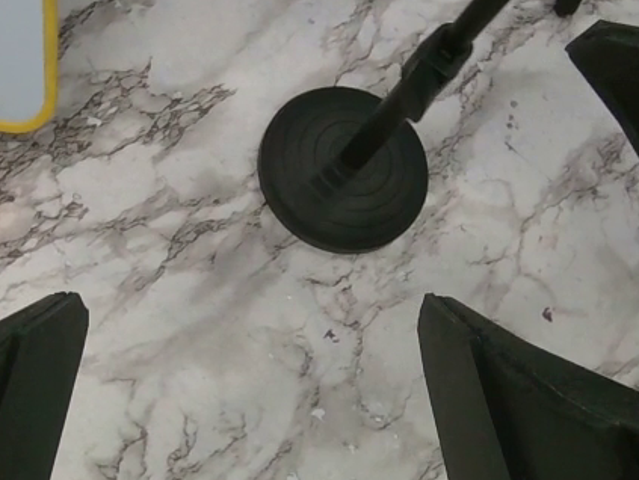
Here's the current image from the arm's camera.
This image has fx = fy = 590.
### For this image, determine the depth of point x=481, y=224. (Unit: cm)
41.2

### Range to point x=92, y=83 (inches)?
14.2

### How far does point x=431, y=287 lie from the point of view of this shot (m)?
0.389

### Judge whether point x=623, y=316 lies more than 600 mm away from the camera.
Nope.

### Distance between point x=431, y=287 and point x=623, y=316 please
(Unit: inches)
5.7

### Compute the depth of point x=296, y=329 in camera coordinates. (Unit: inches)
14.1

